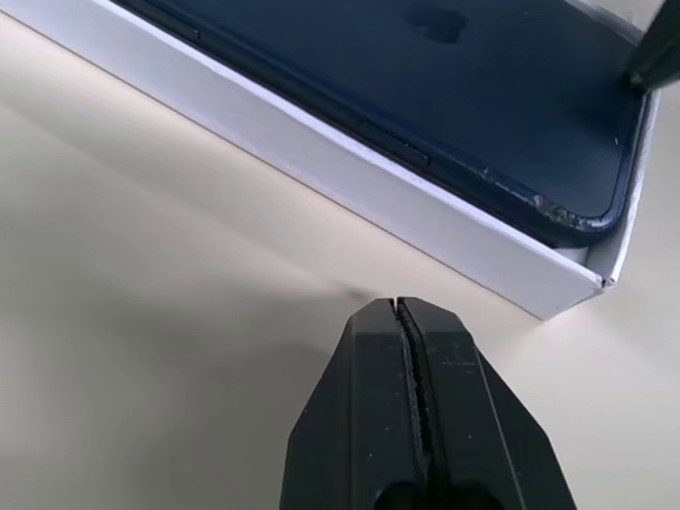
> Could you estimate how far the white box located at <317, 155> is from the camera?
Approximately 11.4 centimeters.
> Is the camera closer to the spot at pixel <593, 24> than to the spot at pixel <192, 67>?
No.
> Which one is deeper in the image, the spot at pixel <319, 405> or the spot at pixel <137, 100>?
The spot at pixel <137, 100>.
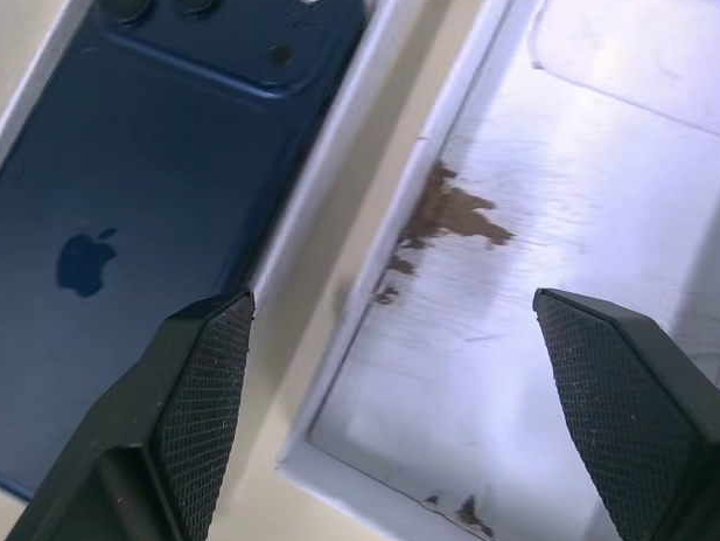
> Could you estimate how far the flat white insert located at <641, 50> is from the camera?
Approximately 14.5 centimeters.
> Is the camera closer to the spot at pixel <114, 414> than to the spot at pixel <395, 491>?
Yes.
> Which one is deeper in the image, the spot at pixel <112, 404> or the spot at pixel <49, 81>?
The spot at pixel <49, 81>.
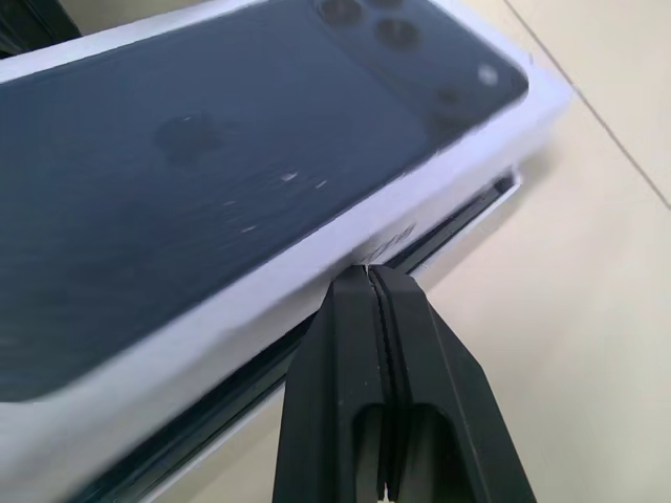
> Could you estimate how far the spot at pixel <105, 212> is from the camera?
Approximately 8.5 centimeters.
> Is the camera closer to the spot at pixel <424, 67> than to the spot at pixel <417, 349>?
No.
> Which one is deeper in the image, the spot at pixel <235, 308> or the spot at pixel <250, 38>?
The spot at pixel <250, 38>.
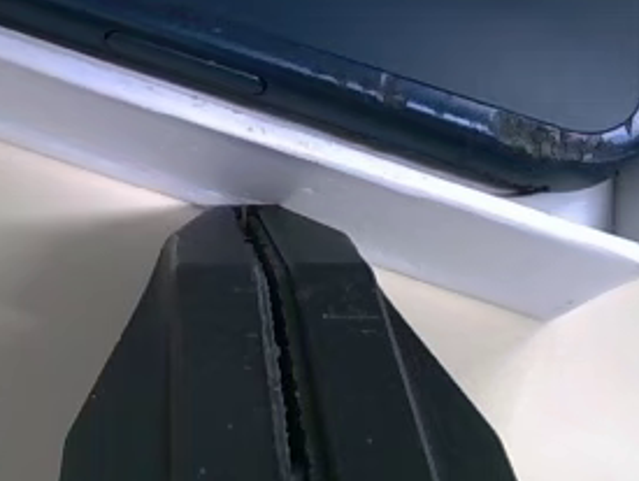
> Could you estimate how far the white box located at <1, 96> is from the camera?
Approximately 9.0 centimeters.
> Which one is deeper in the image, the spot at pixel <233, 277> or the spot at pixel <36, 249>?
The spot at pixel <36, 249>.
